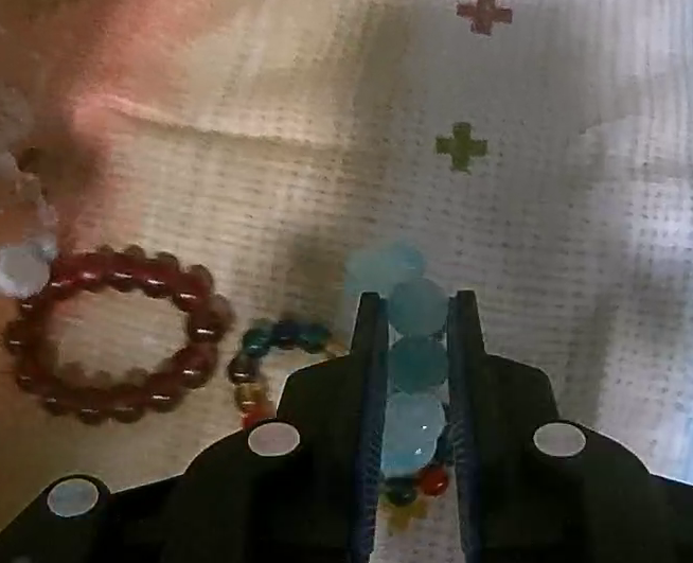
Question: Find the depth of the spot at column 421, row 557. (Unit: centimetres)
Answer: 17.7 centimeters

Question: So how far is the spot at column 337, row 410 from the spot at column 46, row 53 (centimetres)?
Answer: 22.3 centimeters

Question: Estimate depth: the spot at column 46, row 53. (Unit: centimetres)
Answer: 24.1 centimeters

